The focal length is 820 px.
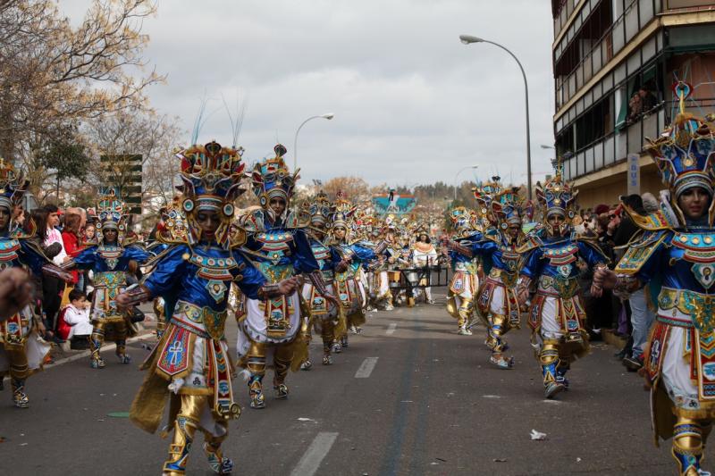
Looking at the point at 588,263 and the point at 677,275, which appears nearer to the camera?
the point at 677,275

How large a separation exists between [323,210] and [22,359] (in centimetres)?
706

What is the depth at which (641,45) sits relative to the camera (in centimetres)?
2373

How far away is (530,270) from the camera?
1015cm

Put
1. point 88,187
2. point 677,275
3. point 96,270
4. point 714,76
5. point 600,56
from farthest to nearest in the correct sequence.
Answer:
1. point 88,187
2. point 600,56
3. point 714,76
4. point 96,270
5. point 677,275

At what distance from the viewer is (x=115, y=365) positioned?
42.0ft

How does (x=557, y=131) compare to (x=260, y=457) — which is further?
(x=557, y=131)

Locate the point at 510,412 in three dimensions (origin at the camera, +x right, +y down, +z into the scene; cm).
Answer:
(168, 191, 894)

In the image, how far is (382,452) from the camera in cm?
714

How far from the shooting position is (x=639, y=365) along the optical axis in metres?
11.5

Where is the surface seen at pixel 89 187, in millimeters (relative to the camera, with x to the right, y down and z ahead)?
(-12109, -2264, 36938)

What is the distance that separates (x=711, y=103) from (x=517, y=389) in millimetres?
14346

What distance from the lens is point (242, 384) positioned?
35.7 feet

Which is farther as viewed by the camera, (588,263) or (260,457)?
(588,263)

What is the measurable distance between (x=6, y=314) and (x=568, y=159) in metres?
35.6

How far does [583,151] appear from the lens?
110 ft

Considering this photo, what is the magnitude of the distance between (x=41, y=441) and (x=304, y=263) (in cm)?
367

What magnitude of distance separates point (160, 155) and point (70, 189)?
5817mm

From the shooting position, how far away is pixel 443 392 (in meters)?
10.2

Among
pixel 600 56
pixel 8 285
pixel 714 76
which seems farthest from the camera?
pixel 600 56

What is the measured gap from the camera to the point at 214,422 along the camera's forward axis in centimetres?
628

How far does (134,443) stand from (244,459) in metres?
1.29

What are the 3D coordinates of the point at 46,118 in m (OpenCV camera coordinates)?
(-6.23, -2.40, 16.39)
